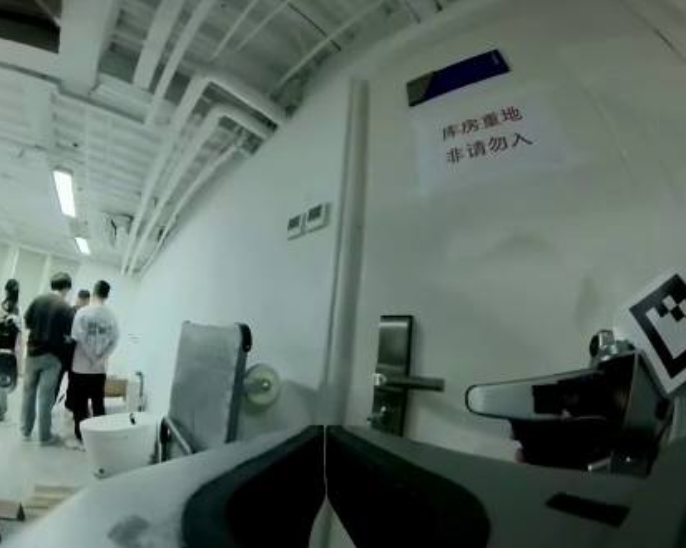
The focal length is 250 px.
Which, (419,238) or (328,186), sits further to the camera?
(328,186)

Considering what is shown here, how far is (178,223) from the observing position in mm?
2513

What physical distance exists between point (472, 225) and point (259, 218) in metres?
0.904

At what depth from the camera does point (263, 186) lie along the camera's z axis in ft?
3.868

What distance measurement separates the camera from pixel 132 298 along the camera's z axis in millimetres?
4041

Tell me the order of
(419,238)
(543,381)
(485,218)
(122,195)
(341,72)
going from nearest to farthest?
(543,381) → (485,218) → (419,238) → (341,72) → (122,195)

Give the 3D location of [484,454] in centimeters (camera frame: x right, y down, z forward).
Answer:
(24.0, 28.7, 32.6)

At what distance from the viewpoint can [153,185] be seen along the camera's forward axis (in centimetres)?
169.9

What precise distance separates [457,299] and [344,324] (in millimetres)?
266

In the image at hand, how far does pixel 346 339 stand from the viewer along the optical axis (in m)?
0.579

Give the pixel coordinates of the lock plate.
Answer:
(389, 369)

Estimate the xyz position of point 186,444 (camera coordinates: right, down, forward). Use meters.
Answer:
(-0.475, 0.516, 0.576)

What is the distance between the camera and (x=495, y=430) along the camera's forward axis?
0.330 m

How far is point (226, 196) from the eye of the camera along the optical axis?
60.58 inches

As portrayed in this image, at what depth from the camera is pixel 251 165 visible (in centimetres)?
139.8

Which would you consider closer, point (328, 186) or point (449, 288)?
point (449, 288)

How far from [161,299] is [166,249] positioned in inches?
29.47

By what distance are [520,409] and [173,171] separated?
2.182 meters
